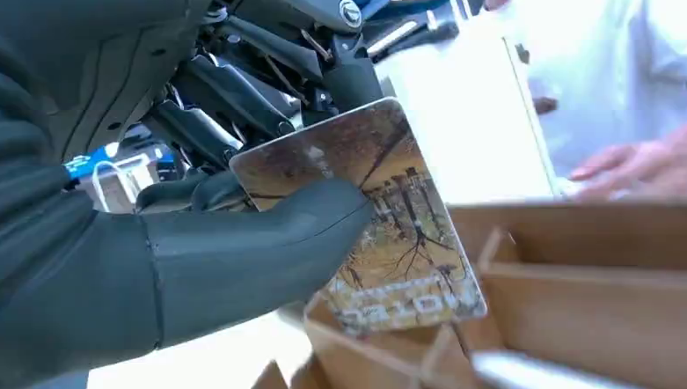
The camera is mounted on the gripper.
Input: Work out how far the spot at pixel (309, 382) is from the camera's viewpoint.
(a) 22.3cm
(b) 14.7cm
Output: (a) 22.3cm
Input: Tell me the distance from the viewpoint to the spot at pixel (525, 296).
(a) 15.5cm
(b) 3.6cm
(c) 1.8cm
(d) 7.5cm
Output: (a) 15.5cm
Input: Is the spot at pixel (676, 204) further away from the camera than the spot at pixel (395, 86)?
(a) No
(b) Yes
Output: (a) No
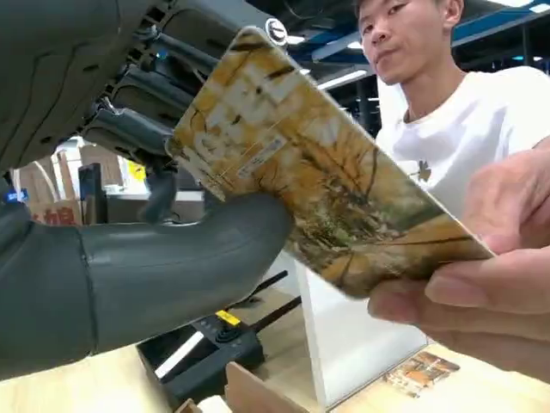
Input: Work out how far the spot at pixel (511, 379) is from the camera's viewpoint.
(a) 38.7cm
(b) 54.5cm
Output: (a) 38.7cm
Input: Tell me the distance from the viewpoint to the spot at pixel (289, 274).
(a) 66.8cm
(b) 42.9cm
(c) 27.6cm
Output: (a) 66.8cm
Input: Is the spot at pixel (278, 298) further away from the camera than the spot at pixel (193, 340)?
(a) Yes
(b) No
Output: (a) Yes
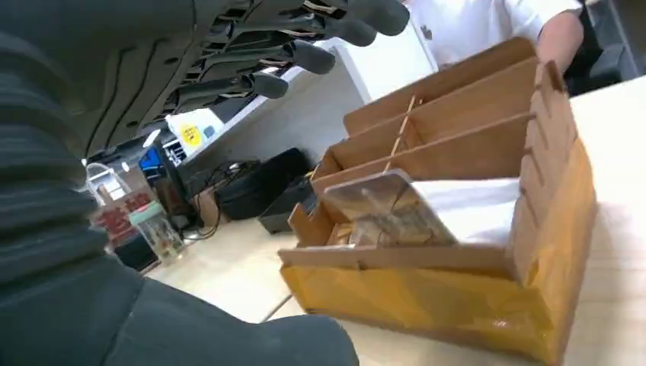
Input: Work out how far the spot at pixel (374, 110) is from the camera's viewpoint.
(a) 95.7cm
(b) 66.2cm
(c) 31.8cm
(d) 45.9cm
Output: (c) 31.8cm
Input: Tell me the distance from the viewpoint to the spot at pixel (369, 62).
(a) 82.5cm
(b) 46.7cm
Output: (b) 46.7cm
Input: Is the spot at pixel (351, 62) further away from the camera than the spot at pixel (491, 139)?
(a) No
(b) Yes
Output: (b) Yes
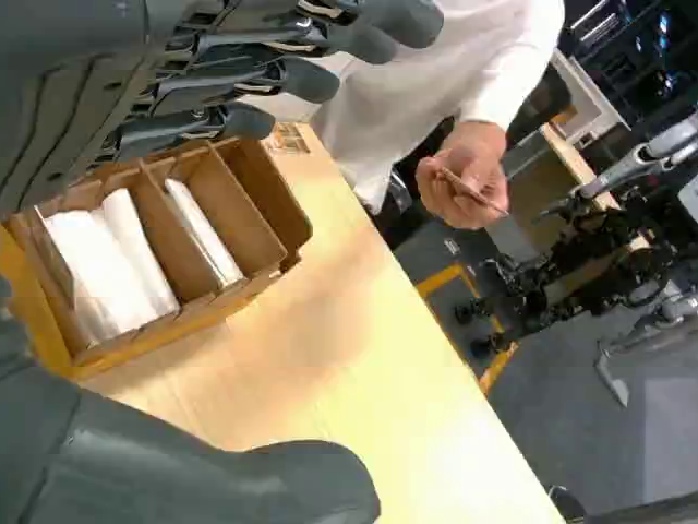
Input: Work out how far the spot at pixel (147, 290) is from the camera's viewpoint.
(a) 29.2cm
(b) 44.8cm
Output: (a) 29.2cm
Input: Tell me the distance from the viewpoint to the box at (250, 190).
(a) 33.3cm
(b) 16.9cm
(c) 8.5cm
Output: (a) 33.3cm
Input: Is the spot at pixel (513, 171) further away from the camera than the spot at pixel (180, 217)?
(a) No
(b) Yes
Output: (b) Yes
